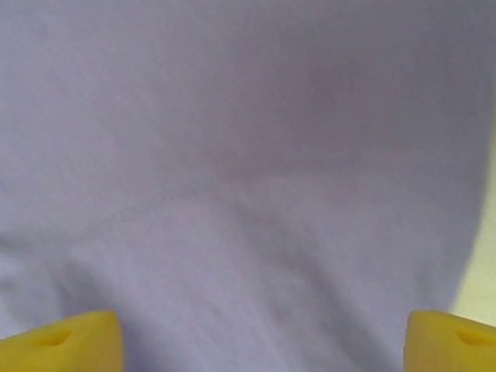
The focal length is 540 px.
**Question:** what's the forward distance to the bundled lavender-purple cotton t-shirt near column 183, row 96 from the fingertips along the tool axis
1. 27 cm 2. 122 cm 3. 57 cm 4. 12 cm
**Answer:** 4

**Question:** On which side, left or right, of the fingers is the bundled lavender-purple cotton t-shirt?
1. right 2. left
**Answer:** 2

